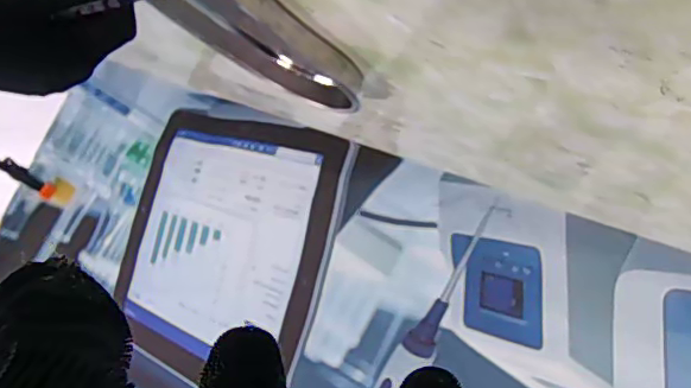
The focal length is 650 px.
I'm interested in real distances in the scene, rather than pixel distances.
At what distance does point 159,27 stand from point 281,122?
1.062 ft

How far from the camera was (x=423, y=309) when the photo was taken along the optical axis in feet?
2.212

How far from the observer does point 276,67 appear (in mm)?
527

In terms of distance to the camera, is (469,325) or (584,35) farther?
(469,325)

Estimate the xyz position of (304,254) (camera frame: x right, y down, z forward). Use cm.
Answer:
(-4.8, 7.4, 79.0)

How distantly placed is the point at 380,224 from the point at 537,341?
23.4 centimetres

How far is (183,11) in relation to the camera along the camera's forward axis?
0.442m

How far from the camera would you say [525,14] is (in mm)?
273

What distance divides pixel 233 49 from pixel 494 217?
330 mm

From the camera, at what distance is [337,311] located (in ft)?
2.391

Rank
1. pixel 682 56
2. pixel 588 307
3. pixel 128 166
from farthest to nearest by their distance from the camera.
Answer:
pixel 128 166
pixel 588 307
pixel 682 56

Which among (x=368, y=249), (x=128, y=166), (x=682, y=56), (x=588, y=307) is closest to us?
(x=682, y=56)

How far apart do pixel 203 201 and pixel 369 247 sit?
289 millimetres

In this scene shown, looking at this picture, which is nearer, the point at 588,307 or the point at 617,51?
the point at 617,51

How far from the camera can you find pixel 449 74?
14.36 inches

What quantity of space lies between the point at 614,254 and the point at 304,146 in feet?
1.406

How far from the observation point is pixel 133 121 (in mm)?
1087

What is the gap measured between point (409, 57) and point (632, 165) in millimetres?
137

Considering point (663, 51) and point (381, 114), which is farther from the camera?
point (381, 114)

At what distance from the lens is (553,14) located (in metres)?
0.263

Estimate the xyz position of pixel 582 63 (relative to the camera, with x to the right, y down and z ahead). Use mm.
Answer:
(103, -56, 283)

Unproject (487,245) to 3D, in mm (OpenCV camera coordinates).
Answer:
(150, 54, 671)

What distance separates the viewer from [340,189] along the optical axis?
2.646ft
